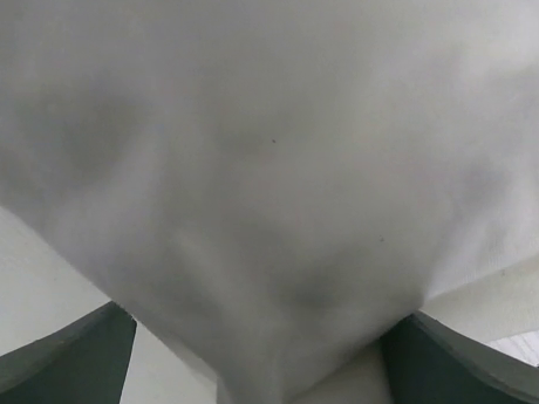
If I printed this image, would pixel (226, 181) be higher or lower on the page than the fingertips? higher
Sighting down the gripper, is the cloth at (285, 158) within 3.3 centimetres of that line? no
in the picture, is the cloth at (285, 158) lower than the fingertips no
